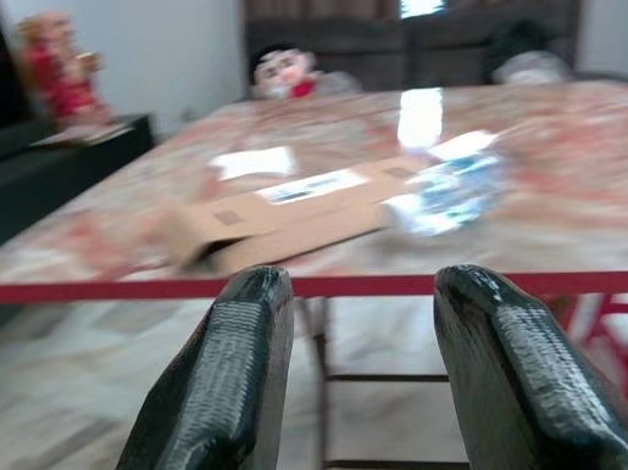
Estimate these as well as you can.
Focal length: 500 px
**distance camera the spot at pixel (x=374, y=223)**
432mm

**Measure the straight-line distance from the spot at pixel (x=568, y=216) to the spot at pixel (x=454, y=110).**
506mm

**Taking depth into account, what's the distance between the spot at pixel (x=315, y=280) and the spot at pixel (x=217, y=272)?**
80mm

